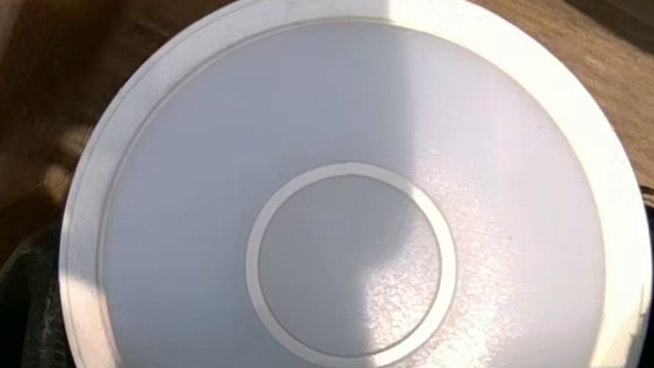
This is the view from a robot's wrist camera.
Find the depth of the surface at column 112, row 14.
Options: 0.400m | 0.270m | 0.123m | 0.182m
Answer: 0.182m
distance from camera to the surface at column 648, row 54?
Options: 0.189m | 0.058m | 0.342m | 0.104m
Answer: 0.189m
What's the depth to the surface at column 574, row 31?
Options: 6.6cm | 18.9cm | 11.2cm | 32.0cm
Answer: 18.9cm
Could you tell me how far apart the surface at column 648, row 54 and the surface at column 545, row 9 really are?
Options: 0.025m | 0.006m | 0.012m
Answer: 0.025m
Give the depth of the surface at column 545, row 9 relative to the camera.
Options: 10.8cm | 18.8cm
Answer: 18.8cm
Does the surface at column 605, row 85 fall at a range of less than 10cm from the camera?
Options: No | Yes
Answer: No
